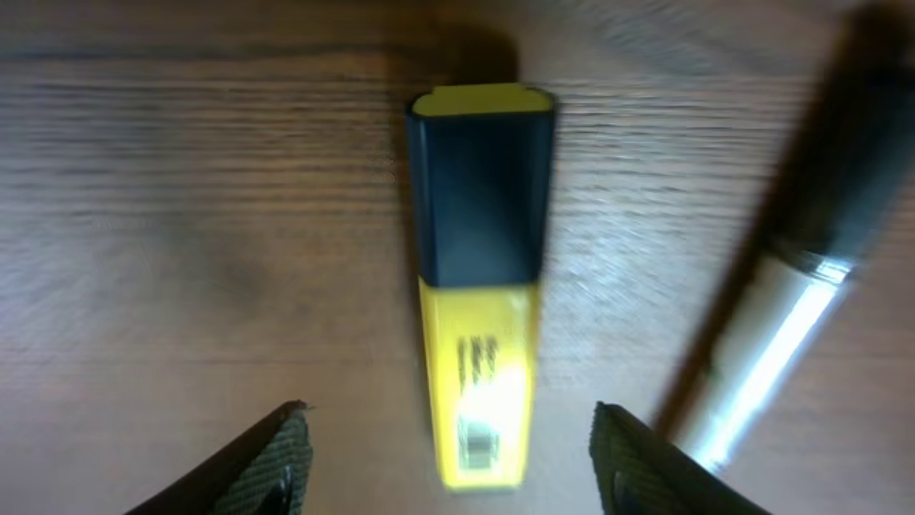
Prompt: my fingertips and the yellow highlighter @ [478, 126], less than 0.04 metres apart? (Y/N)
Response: N

